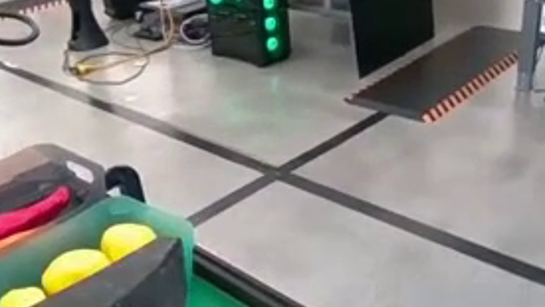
[request] Depth-wise, which is further back, the spot at pixel <367, 24> or the spot at pixel <510, 228>?
[reply] I think the spot at pixel <367, 24>.
[request] Tell me how far into the scene the spot at pixel <504, 103> sits, measured from the camera. Answer in m.
[reply] The spot at pixel <504, 103> sits about 3.14 m away.
[request] How far into the scene is the spot at pixel <369, 22>, counting from the camera? Answer in m.
[reply] Looks like 3.63 m.
[request] Is the camera closer to the spot at pixel <82, 115> than to the spot at pixel <187, 185>? Answer yes or no.
[reply] no
[request] Give an estimate of the distance between the spot at pixel <504, 103> and the spot at pixel <510, 228>. Answer in m.
[reply] Approximately 1.12 m.
